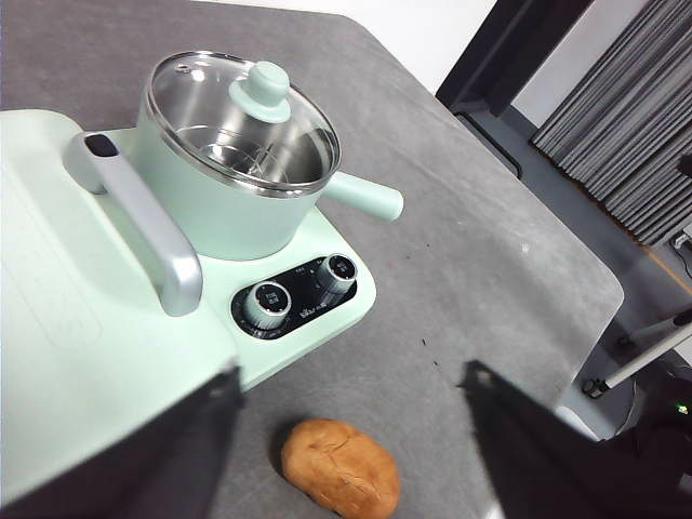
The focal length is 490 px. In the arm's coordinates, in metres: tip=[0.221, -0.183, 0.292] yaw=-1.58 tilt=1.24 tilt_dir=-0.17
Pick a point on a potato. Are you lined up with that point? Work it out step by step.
Potato: at (341, 468)
Where the gripper would land, going straight down: below the picture
Error right in the picture ≈ 0.090 m
Error up in the picture ≈ 0.091 m
Picture right, in the arm's axes = (cos(yaw), sin(yaw)) = (cos(-1.58), sin(-1.58)) = (-0.009, -1.000)
Picture up, in the arm's axes = (-sin(yaw), cos(yaw)) = (1.000, -0.009)
Move = error right · picture right + error up · picture up = 0.090 · (-0.009, -1.000) + 0.091 · (1.000, -0.009) = (0.090, -0.091) m
Goal = tip + move = (0.221, -0.183) + (0.090, -0.091) = (0.311, -0.274) m
Length of the move = √(0.090² + (-0.091)²) = 0.128 m
Lined up (within 0.02 m)? 0.128 ≥ 0.02, so no
